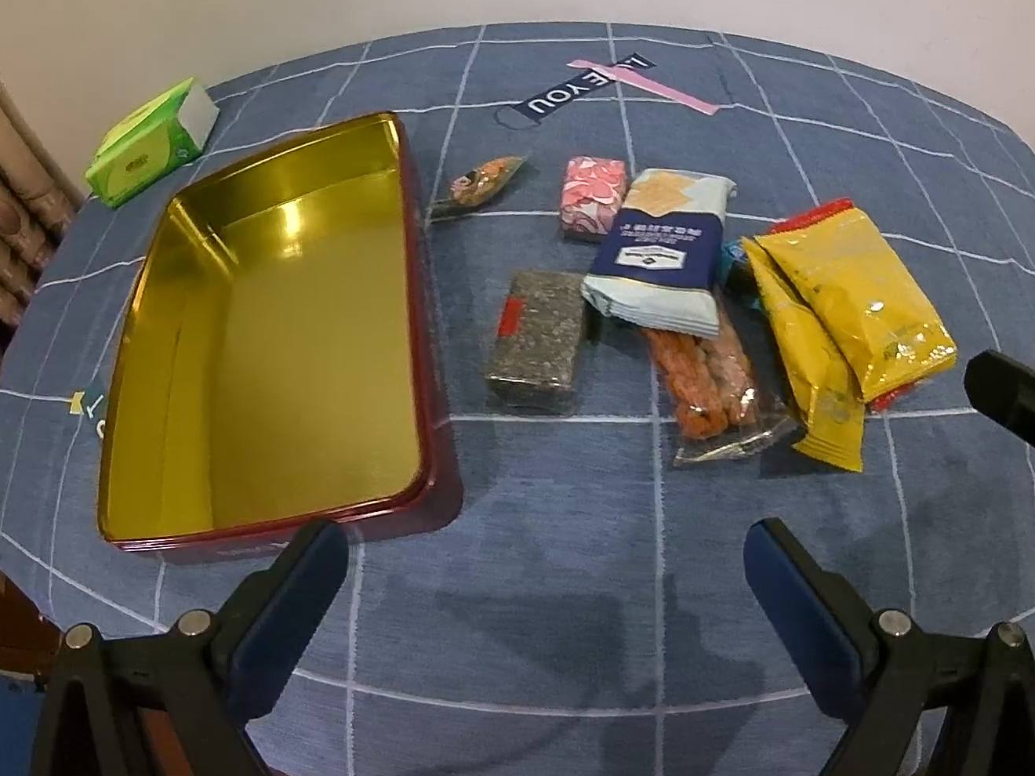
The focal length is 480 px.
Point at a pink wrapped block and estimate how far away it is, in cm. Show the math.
Pixel: (592, 197)
Edges: (561, 194), (621, 202)
Apparent size = sqrt((621 - 561)^2 + (202 - 194)^2) = 61 px
Real size: about 3.2 cm
Depth = focal length * real size / apparent size = 480 * 3.2 / 61 = 25.2 cm
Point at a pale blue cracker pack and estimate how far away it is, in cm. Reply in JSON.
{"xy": [659, 258], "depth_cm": 20.3}
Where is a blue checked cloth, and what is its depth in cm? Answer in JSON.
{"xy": [631, 540], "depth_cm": 18.5}
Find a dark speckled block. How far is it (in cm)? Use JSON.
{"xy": [537, 344], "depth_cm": 19.8}
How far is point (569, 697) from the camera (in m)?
0.155
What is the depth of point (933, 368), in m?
0.172
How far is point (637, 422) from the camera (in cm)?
20.8
